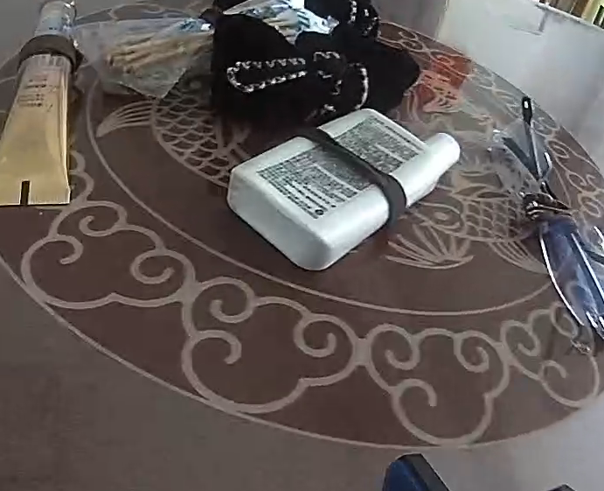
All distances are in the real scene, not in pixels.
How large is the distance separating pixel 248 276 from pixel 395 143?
0.09 metres

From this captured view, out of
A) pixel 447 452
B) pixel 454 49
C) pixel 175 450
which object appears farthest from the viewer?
pixel 454 49

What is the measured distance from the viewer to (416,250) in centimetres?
21.2

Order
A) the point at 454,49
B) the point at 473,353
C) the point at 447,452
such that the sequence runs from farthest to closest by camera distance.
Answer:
the point at 454,49 > the point at 473,353 > the point at 447,452

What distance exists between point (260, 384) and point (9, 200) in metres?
0.11

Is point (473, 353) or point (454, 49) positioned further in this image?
point (454, 49)

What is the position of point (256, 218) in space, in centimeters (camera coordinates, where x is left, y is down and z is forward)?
(1.6, -0.9, 18.9)

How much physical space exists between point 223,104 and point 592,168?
24.8 cm

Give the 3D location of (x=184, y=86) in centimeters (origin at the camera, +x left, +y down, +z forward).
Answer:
(5.4, -7.9, 25.4)

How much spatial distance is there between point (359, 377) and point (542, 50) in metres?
0.46

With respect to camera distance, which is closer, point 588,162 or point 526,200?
point 526,200

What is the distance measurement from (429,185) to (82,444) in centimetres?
16.4

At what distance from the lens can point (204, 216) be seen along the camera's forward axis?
194mm

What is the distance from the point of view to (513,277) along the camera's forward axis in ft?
0.71

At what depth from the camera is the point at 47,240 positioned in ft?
0.55

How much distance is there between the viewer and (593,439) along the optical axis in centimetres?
17.2

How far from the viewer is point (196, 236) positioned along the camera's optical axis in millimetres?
186

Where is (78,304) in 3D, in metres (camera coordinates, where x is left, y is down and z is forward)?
(0.068, 0.017, 0.154)

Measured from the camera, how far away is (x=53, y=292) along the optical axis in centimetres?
15.4

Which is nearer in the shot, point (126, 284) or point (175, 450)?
point (175, 450)

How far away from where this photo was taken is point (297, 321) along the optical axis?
17.2cm

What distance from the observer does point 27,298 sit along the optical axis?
0.493 feet
